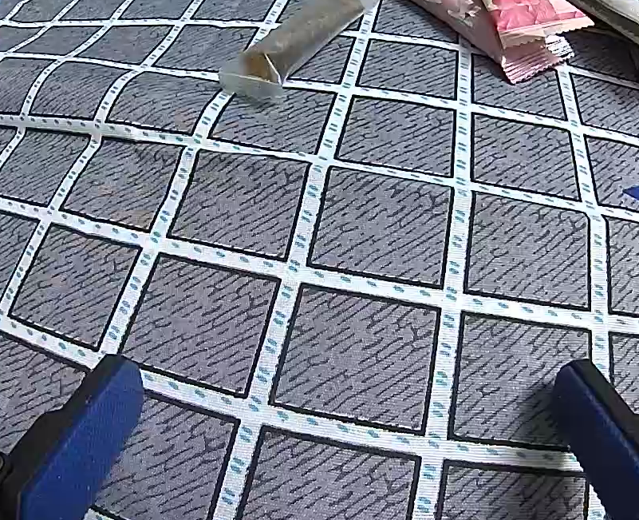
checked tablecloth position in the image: (341, 232)
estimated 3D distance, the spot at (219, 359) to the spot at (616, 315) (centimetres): 10.3
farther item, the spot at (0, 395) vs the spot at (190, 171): spot at (190, 171)
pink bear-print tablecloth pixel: pink bear-print tablecloth not found
